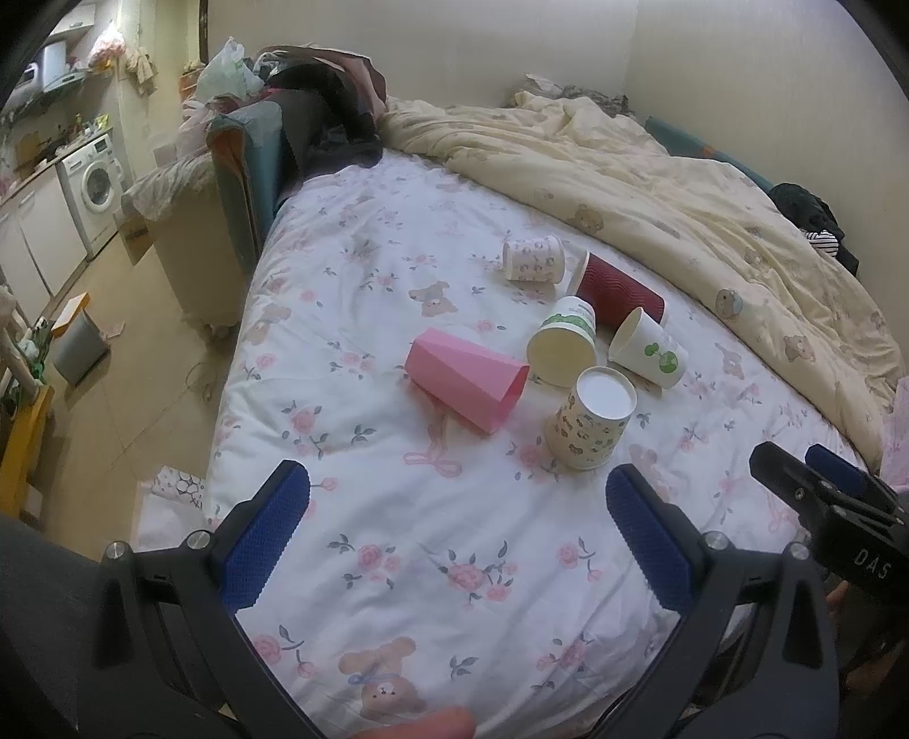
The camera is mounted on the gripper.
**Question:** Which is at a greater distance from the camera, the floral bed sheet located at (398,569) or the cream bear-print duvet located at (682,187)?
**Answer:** the cream bear-print duvet

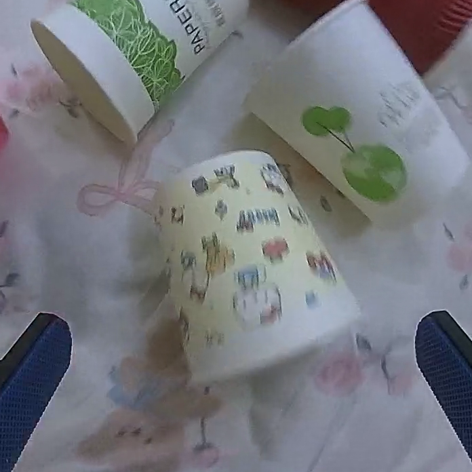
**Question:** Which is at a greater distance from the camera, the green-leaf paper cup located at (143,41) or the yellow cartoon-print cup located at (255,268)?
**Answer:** the green-leaf paper cup

